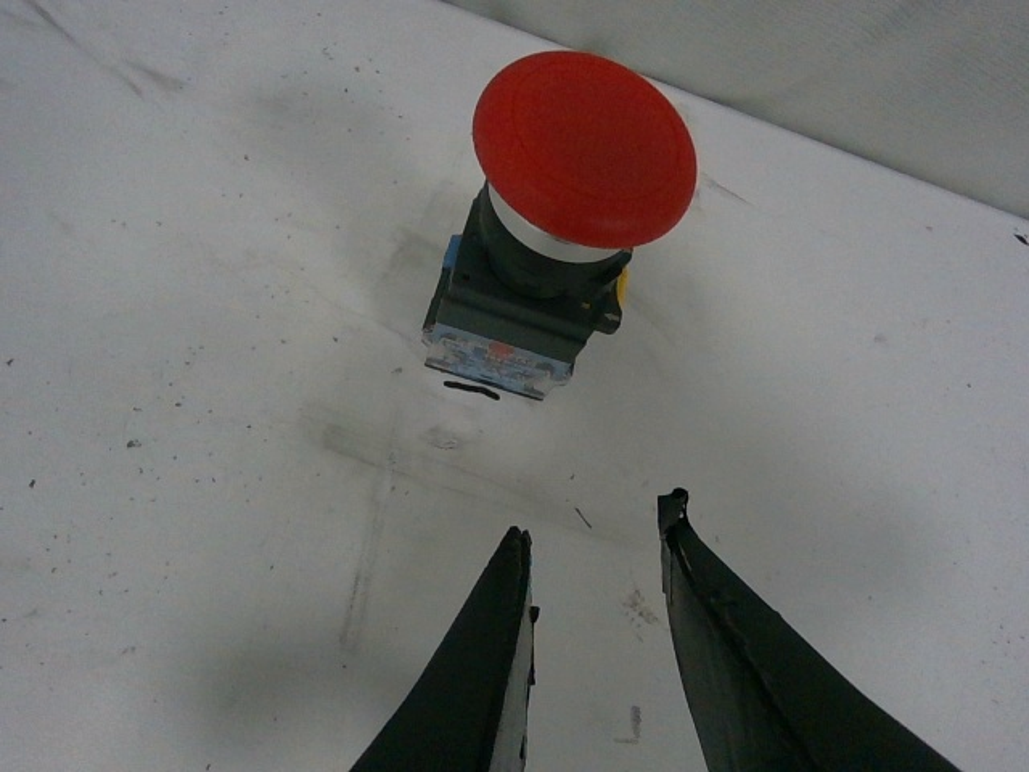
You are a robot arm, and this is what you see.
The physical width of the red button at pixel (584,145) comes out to 0.037 metres.
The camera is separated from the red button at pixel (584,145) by 0.102 metres.
